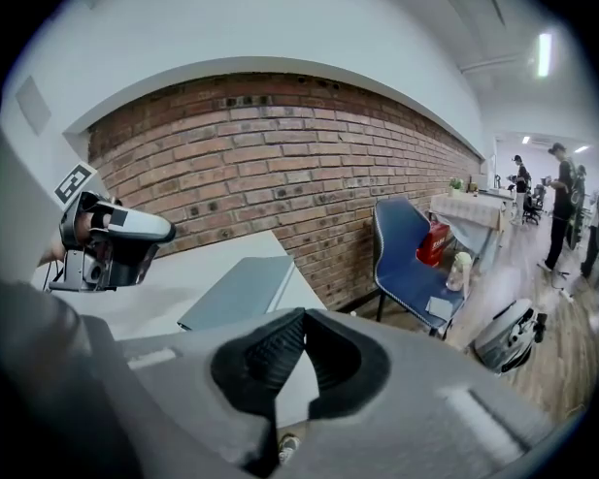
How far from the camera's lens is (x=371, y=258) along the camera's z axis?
967 mm

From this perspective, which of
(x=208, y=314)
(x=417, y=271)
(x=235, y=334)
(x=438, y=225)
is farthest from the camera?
(x=438, y=225)

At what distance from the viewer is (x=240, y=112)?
1.520 ft

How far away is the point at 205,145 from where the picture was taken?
462 millimetres

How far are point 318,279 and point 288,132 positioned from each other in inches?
30.68

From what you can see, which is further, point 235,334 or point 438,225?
point 438,225

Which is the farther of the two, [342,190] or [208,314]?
[342,190]

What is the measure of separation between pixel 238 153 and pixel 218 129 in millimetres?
131

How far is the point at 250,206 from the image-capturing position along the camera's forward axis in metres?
0.60

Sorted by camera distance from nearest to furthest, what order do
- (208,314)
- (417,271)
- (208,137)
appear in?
1. (208,314)
2. (208,137)
3. (417,271)

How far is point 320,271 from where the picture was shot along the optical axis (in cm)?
83.3

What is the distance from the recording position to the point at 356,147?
68.7 cm

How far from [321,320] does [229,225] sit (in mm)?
598

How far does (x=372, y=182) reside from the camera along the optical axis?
78.5 cm

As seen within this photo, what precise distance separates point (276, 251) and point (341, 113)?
0.75 metres

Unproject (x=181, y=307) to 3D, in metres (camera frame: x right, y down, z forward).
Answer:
(-0.242, 0.141, 0.240)

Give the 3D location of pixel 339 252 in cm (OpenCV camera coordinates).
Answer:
(23.2, 7.7, 84.1)

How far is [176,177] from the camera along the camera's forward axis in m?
0.46

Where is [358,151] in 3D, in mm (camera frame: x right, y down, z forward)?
(321, -477, 698)

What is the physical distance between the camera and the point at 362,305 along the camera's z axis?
1.08 m

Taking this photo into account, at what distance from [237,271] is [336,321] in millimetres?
301

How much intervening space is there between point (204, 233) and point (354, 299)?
3.492 feet

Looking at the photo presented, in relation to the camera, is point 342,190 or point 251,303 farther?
point 342,190
